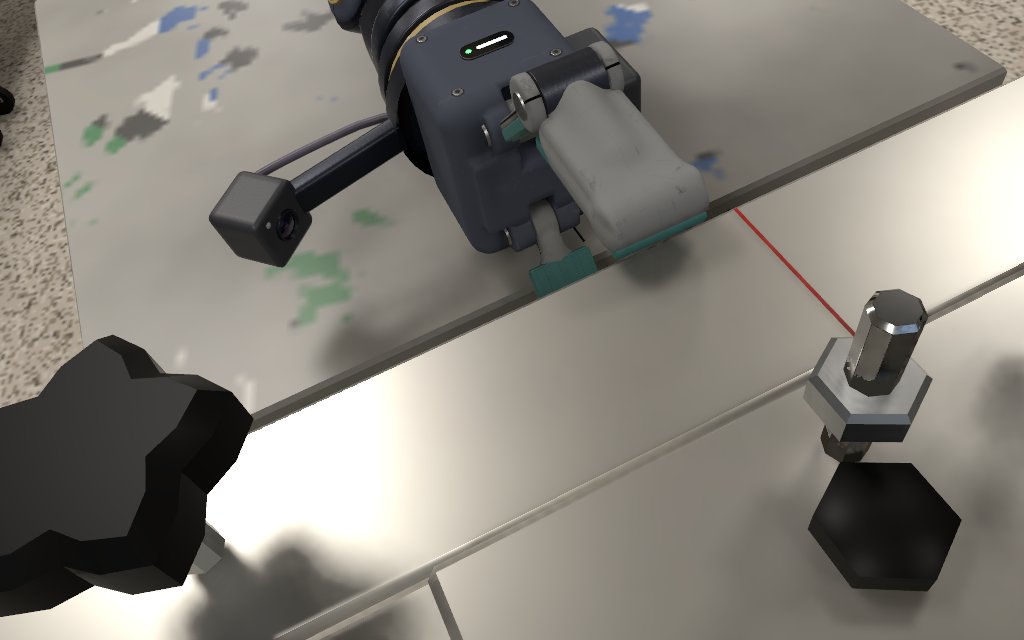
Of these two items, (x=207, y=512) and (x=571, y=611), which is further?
(x=207, y=512)

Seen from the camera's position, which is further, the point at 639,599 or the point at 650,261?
the point at 650,261

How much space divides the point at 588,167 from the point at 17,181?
7.179 ft

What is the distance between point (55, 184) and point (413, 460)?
2.11 m

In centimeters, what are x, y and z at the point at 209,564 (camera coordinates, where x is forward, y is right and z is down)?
(15.7, -5.9, 4.8)

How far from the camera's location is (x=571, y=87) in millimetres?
197

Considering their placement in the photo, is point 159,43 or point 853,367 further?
point 159,43

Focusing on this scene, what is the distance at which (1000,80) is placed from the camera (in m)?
0.35

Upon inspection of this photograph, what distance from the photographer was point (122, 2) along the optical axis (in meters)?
0.49

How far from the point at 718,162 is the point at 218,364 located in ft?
0.71

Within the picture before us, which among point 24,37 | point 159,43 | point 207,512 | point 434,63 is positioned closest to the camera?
point 207,512

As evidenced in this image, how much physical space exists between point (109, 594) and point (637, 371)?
0.382 feet

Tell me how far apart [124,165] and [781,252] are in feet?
1.09

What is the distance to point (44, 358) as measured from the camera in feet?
5.27

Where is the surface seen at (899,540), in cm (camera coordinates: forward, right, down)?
(12.2, 5.9, 3.3)

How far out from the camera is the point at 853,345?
0.12 meters

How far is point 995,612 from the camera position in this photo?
12.1cm

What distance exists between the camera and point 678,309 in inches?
7.12

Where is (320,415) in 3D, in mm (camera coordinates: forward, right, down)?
(178, -42, 21)

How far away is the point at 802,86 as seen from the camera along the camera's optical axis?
1.166 feet

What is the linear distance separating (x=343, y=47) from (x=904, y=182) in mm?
318

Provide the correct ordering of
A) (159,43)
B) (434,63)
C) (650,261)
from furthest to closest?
(159,43)
(434,63)
(650,261)

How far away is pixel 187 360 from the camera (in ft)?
1.03
